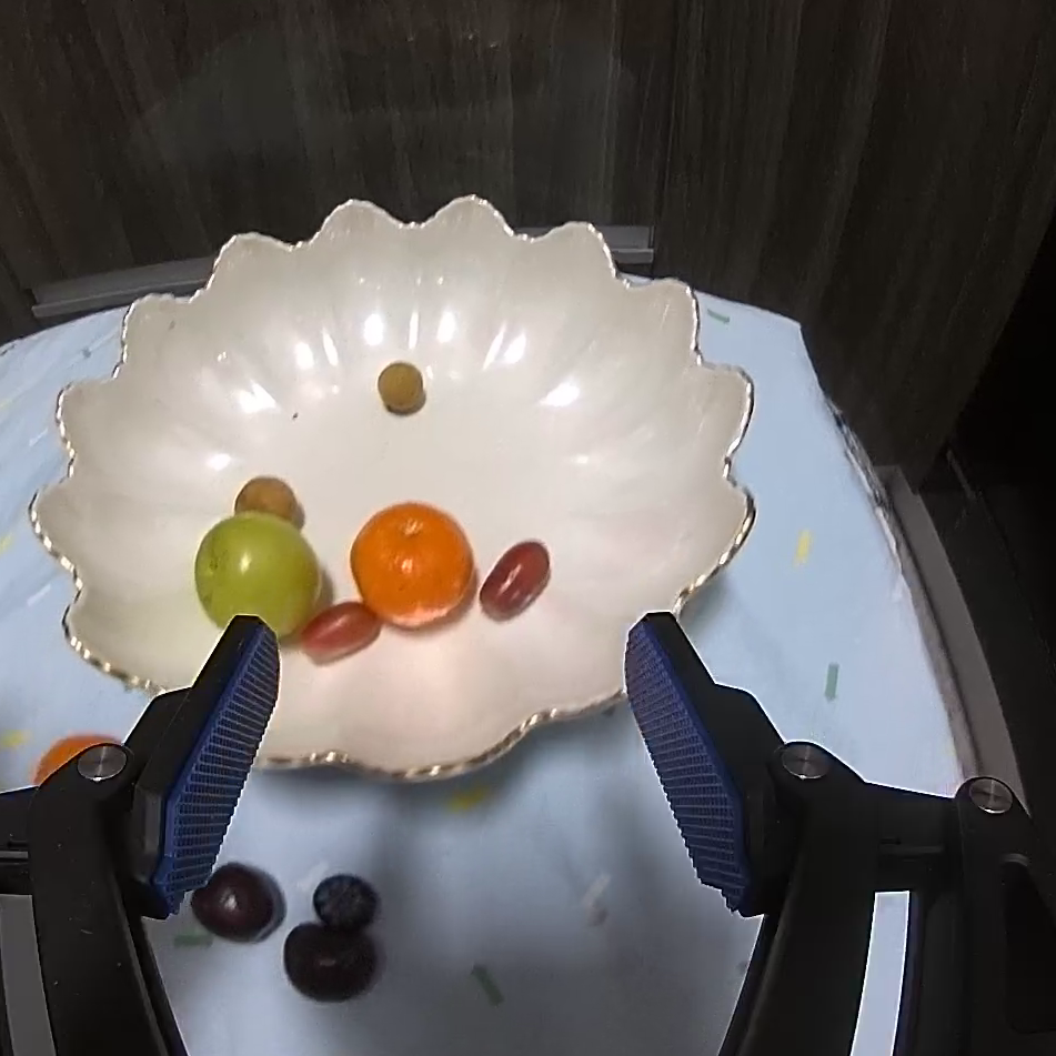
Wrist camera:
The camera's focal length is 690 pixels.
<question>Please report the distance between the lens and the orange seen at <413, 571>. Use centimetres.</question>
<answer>About 23.8cm from the camera.</answer>
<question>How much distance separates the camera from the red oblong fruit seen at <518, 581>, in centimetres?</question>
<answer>About 25.2cm from the camera.</answer>
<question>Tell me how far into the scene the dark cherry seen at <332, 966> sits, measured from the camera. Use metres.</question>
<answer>It's roughly 0.161m from the lens.</answer>
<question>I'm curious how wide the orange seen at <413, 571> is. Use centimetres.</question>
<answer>Roughly 4.3cm.</answer>
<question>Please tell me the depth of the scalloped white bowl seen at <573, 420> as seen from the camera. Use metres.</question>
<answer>About 0.317m from the camera.</answer>
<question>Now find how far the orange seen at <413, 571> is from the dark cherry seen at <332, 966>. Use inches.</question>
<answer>~5.5in</answer>
